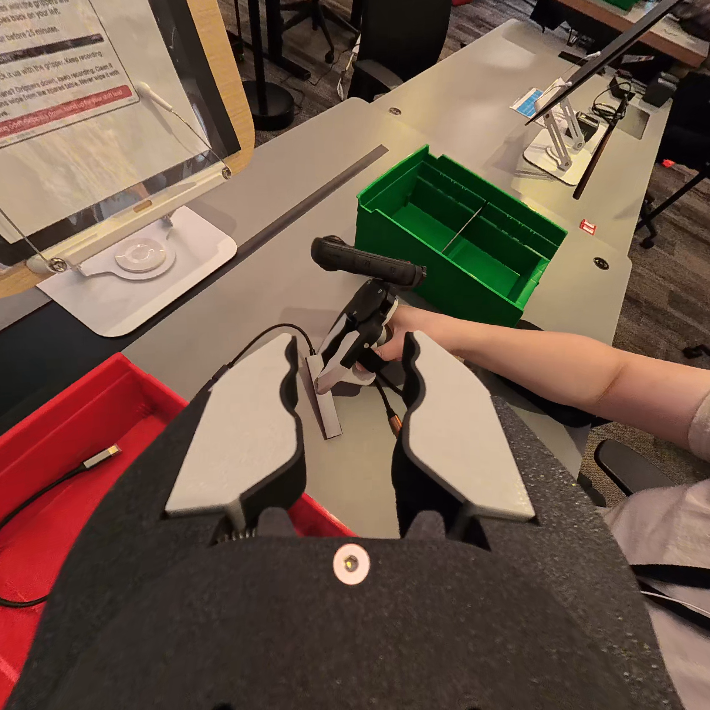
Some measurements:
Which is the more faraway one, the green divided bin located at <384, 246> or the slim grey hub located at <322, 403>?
The green divided bin
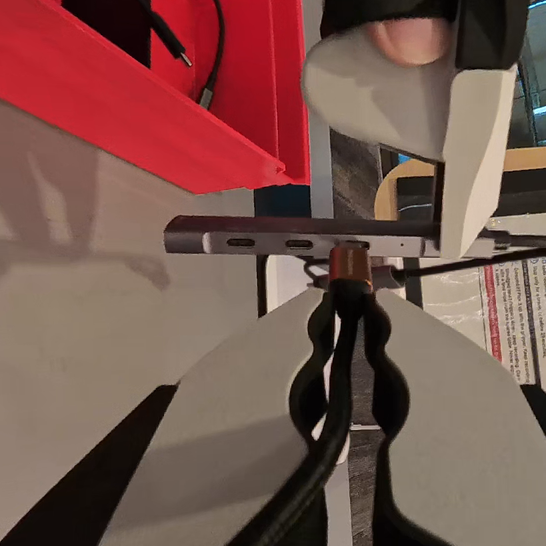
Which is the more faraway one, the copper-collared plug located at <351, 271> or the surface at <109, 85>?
The surface at <109, 85>
